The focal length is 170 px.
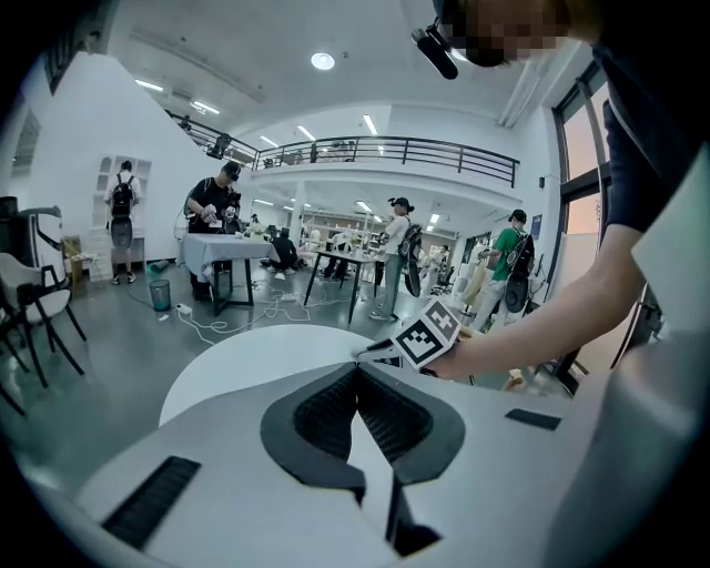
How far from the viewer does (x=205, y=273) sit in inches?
43.68

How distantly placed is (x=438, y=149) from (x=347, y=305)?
4.39 m

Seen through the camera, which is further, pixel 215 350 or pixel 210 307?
pixel 210 307

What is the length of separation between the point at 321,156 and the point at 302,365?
5.68 meters

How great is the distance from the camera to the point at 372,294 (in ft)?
11.46

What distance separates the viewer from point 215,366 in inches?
10.05

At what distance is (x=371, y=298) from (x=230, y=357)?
2.92m

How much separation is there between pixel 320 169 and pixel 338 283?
321.9cm

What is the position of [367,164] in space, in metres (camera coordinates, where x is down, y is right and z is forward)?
(-2.855, 0.302, 3.660)

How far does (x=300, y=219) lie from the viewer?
4.71 metres

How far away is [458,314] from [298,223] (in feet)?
16.04

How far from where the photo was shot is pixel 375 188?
4157 mm

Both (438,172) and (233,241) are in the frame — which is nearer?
(233,241)

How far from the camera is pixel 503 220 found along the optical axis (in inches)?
144.27

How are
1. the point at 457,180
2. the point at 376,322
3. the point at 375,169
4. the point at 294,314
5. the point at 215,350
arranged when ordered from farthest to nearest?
1. the point at 375,169
2. the point at 457,180
3. the point at 376,322
4. the point at 294,314
5. the point at 215,350

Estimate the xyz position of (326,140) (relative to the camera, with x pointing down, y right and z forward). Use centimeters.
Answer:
(-430.1, -88.1, 423.7)

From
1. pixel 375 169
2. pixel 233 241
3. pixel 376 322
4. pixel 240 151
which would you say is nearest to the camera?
pixel 233 241

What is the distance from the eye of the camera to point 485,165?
304.5 centimetres

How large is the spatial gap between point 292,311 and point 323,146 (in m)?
5.16

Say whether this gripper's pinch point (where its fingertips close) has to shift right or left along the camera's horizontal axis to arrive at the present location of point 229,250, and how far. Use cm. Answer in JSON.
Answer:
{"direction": "left", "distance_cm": 112.4}

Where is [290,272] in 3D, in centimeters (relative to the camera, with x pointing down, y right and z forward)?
(-18.9, -150.9, 373.3)

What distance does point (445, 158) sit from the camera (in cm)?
333.3

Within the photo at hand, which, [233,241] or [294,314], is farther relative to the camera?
[294,314]

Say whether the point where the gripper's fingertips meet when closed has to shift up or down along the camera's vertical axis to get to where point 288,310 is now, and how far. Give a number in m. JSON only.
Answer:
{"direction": "down", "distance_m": 0.318}

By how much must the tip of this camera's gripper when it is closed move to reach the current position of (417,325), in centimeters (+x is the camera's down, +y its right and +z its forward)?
(1.5, 8.5, 13.0)

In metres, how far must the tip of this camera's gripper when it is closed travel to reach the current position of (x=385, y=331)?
2.04

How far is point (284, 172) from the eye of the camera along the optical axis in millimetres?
4499
